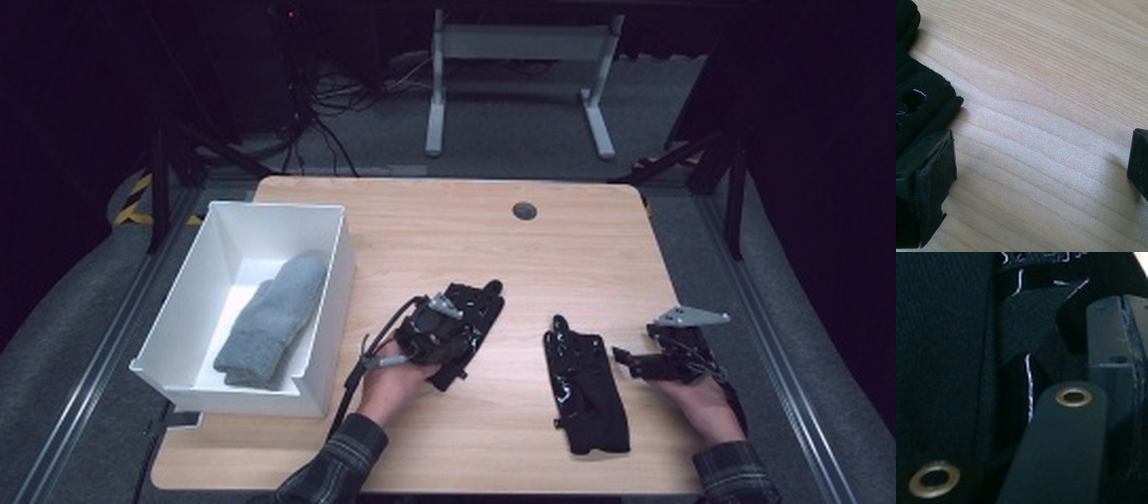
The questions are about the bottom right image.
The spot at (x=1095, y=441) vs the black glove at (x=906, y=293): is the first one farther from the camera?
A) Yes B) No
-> B)
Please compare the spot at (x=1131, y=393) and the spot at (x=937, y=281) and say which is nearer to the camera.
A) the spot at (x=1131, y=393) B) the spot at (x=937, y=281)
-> A)
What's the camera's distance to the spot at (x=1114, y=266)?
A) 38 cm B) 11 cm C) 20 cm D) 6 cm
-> B)
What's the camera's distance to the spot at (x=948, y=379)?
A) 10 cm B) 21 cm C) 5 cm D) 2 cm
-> A)
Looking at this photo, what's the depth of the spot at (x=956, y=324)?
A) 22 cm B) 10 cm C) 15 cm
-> B)
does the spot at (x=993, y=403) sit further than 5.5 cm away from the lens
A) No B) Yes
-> B)
